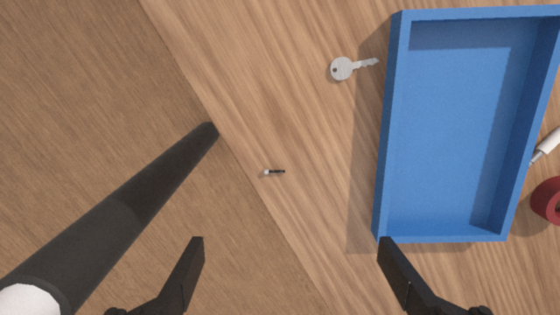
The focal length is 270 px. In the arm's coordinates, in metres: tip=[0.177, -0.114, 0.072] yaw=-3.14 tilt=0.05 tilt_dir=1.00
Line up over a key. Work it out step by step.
Key: at (347, 66)
Spot straight below the gripper: (288, 169)
Gap right in the image ≈ 0.049 m
Gap up in the image ≈ 0.099 m
Image right, in the arm's axes = (cos(yaw), sin(yaw)) = (cos(-3.14), sin(-3.14)) = (-1.000, -0.002)
Image up, in the arm's axes = (-sin(yaw), cos(yaw)) = (0.002, -1.000)
Move = gap right · image right + gap up · image up = 0.049 · (-1.000, -0.002) + 0.099 · (0.002, -1.000) = (-0.049, -0.099) m
New position = tip + move = (0.177, -0.114) + (-0.049, -0.099) = (0.128, -0.213) m
Length of the move = √((-0.049)² + (-0.099)²) = 0.110 m
Lined up before moving (within 0.02 m)? 0.110 ≥ 0.02, so no
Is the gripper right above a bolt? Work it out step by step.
Bolt: at (273, 171)
Spot straight below the gripper: (288, 169)
Gap right in the image ≈ -0.015 m
Gap up in the image ≈ 0.000 m
Image right, in the arm's axes = (cos(yaw), sin(yaw)) = (cos(-3.14), sin(-3.14)) = (-1.000, -0.002)
Image up, in the arm's axes = (-sin(yaw), cos(yaw)) = (0.002, -1.000)
Move = gap right · image right + gap up · image up = -0.015 · (-1.000, -0.002) + 0.000 · (0.002, -1.000) = (0.015, 0.000) m
New position = tip + move = (0.177, -0.114) + (0.015, 0.000) = (0.192, -0.114) m
Length of the move = √(0.015² + 0.000²) = 0.015 m
Lined up (within 0.02 m)? 0.015 < 0.02, so yes
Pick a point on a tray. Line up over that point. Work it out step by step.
Tray: at (461, 119)
Spot straight below the gripper: (288, 169)
Gap right in the image ≈ 0.159 m
Gap up in the image ≈ 0.055 m
Image right, in the arm's axes = (cos(yaw), sin(yaw)) = (cos(-3.14), sin(-3.14)) = (-1.000, -0.002)
Image up, in the arm's axes = (-sin(yaw), cos(yaw)) = (0.002, -1.000)
Move = gap right · image right + gap up · image up = 0.159 · (-1.000, -0.002) + 0.055 · (0.002, -1.000) = (-0.159, -0.055) m
New position = tip + move = (0.177, -0.114) + (-0.159, -0.055) = (0.018, -0.169) m
Length of the move = √((-0.159)² + (-0.055)²) = 0.168 m
Lined up before moving (within 0.02 m)? 0.168 ≥ 0.02, so no
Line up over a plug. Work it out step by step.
Plug: at (546, 146)
Spot straight below the gripper: (288, 169)
Gap right in the image ≈ 0.241 m
Gap up in the image ≈ 0.031 m
Image right, in the arm's axes = (cos(yaw), sin(yaw)) = (cos(-3.14), sin(-3.14)) = (-1.000, -0.002)
Image up, in the arm's axes = (-sin(yaw), cos(yaw)) = (0.002, -1.000)
Move = gap right · image right + gap up · image up = 0.241 · (-1.000, -0.002) + 0.031 · (0.002, -1.000) = (-0.241, -0.031) m
New position = tip + move = (0.177, -0.114) + (-0.241, -0.031) = (-0.064, -0.145) m
Length of the move = √((-0.241)² + (-0.031)²) = 0.243 m
Lined up before moving (within 0.02 m)? 0.243 ≥ 0.02, so no
